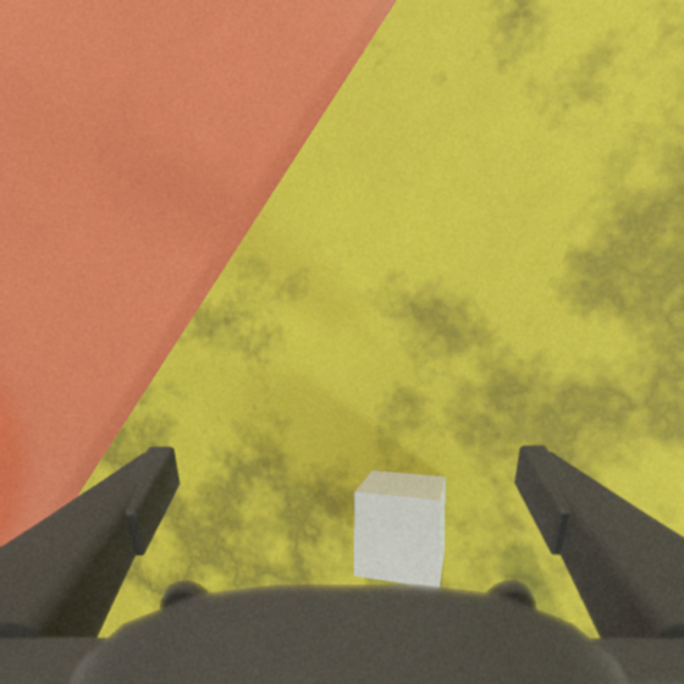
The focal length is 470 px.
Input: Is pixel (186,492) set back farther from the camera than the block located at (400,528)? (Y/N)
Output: Y
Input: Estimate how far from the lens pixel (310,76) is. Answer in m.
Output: 0.147
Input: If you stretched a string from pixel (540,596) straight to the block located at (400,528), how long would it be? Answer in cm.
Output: 4.6
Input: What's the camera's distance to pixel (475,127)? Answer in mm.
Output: 130
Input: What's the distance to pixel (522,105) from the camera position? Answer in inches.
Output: 5.0
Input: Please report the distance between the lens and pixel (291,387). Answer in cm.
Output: 14.5
